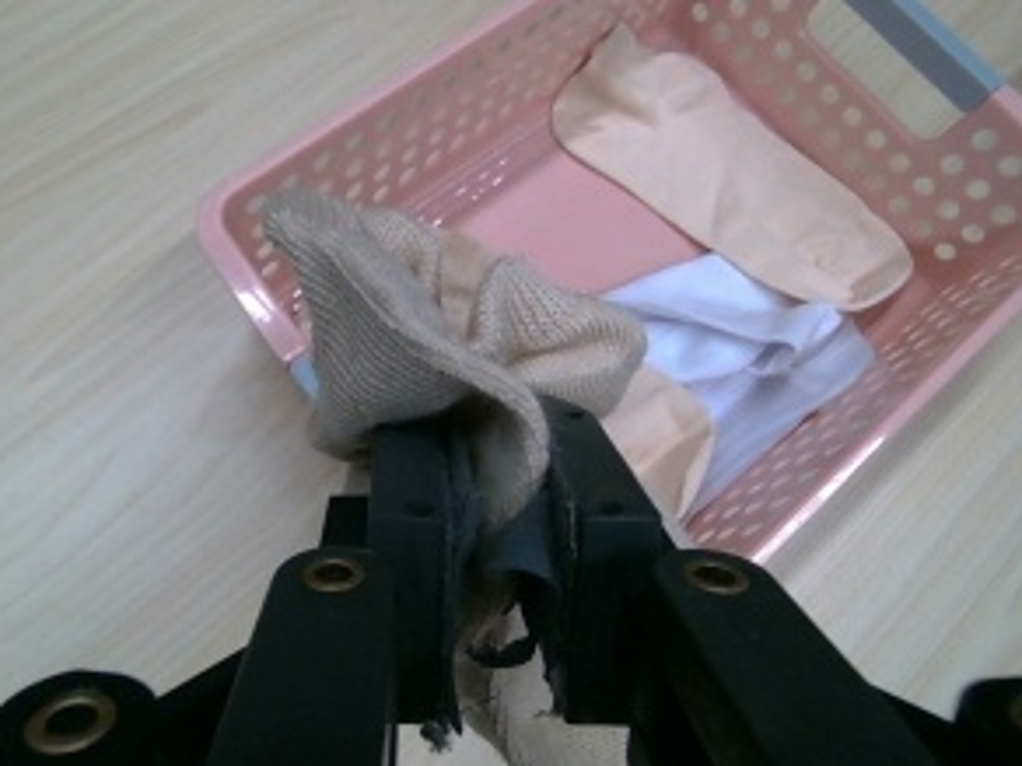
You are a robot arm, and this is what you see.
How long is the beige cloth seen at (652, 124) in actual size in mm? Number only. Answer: 179
